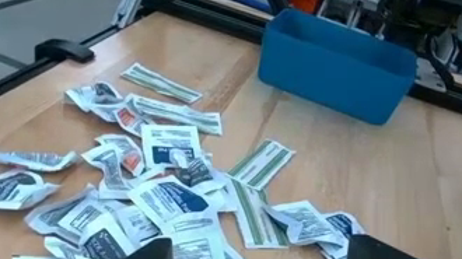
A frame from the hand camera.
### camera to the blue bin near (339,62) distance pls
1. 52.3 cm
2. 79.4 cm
1. 52.3 cm

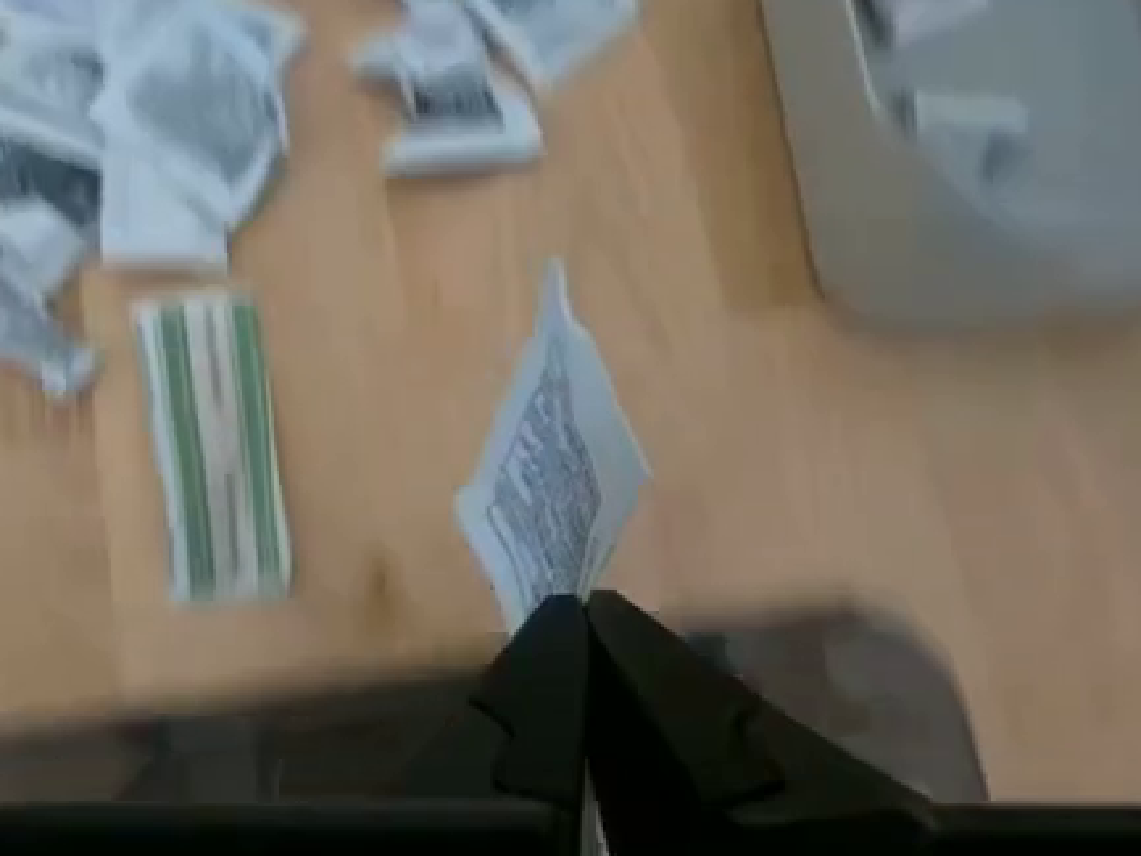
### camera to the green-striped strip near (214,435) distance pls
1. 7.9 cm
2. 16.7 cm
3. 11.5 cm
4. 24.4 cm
4. 24.4 cm

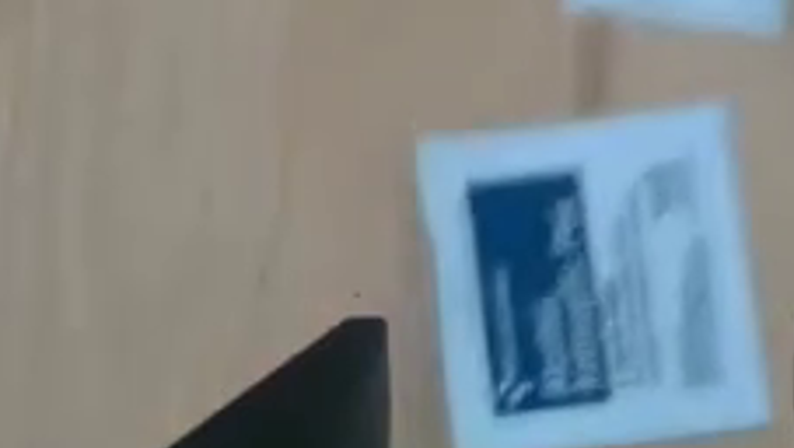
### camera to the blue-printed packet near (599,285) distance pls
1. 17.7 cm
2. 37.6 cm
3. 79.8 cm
1. 17.7 cm

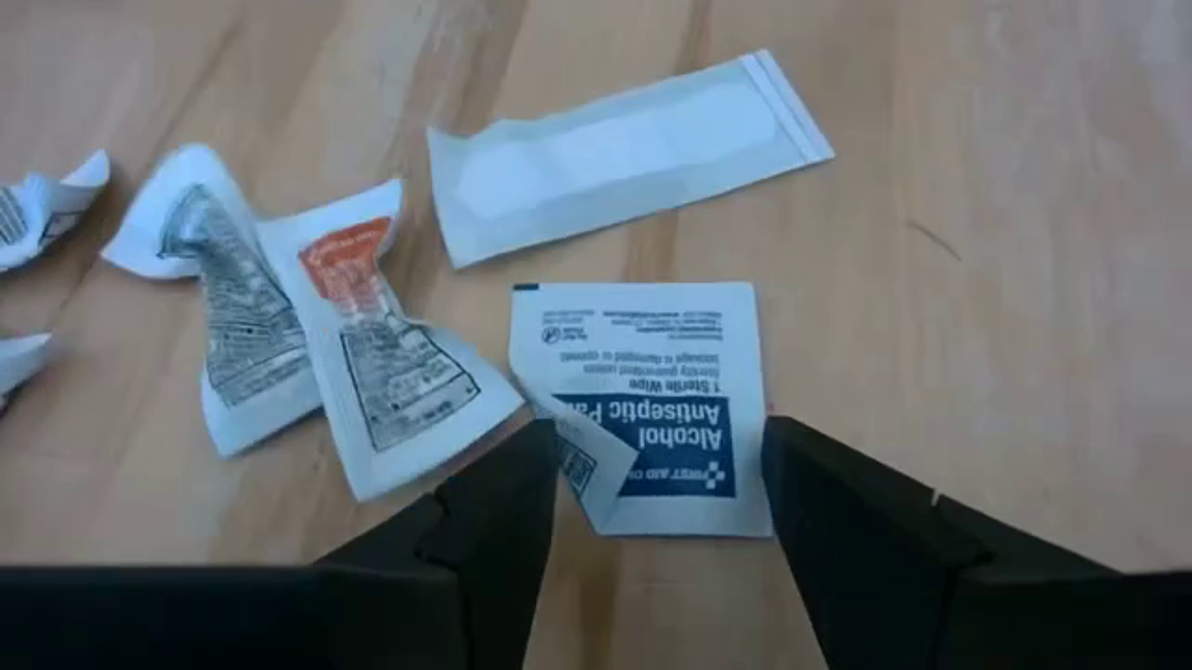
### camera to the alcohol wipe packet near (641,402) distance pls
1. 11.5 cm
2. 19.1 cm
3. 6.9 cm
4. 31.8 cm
1. 11.5 cm

